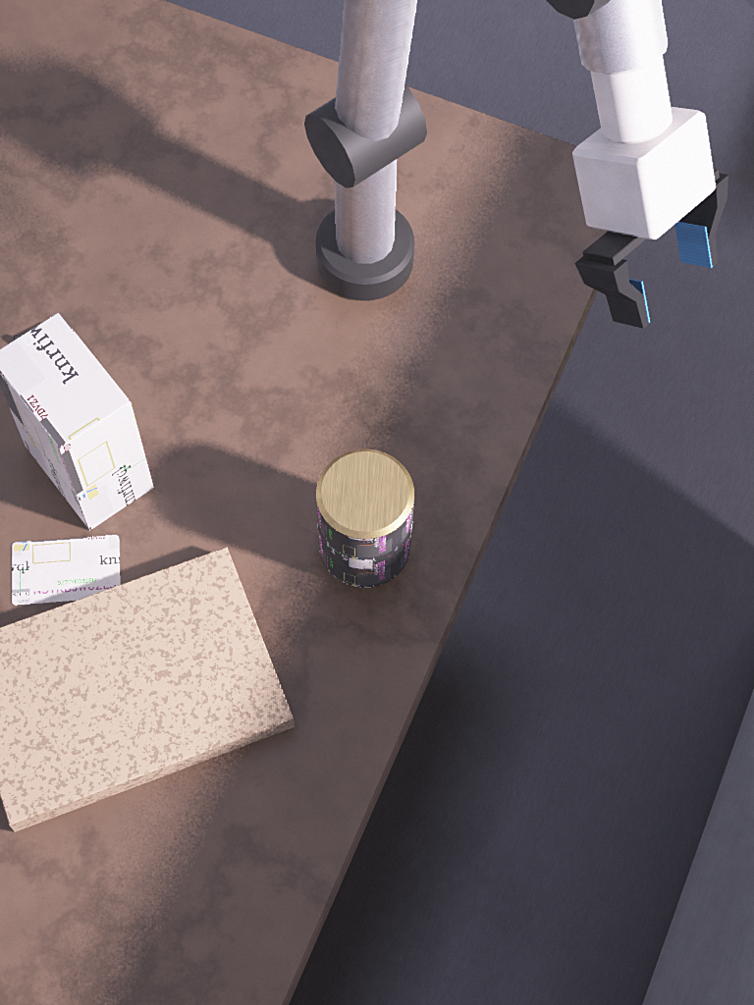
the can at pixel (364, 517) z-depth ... 1.3 m.
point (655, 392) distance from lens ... 2.3 m.
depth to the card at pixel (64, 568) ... 1.4 m.
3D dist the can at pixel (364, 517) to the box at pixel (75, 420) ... 0.2 m.
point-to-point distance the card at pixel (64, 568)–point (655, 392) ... 1.1 m.
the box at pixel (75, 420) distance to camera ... 1.3 m.
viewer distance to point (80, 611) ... 1.3 m.
